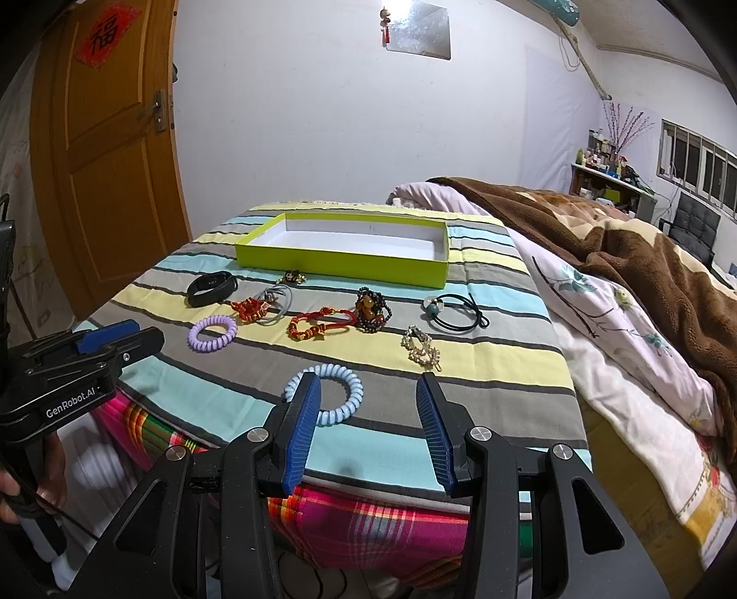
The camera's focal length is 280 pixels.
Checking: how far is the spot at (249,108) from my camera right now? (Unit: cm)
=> About 105.1 cm
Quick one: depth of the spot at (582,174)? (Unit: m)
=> About 1.667 m
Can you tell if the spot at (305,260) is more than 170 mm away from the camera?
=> Yes
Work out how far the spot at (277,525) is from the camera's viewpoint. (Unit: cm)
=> About 12.5 cm
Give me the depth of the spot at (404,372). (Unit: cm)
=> About 21.6 cm
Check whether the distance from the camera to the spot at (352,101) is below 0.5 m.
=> No
